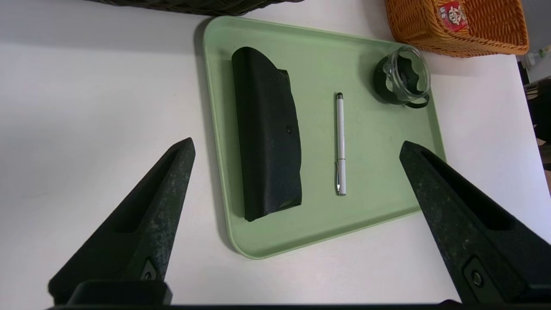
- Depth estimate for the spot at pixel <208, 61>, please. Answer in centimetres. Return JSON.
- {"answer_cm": 30.3}
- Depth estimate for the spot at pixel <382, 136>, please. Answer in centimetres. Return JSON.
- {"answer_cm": 40.9}
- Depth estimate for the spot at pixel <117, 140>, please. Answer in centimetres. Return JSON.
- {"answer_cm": 25.1}
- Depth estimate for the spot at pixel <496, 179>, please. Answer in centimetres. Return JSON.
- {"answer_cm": 54.2}
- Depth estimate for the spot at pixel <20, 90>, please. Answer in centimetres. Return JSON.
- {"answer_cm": 22.5}
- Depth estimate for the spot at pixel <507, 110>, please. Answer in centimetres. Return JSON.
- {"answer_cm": 61.5}
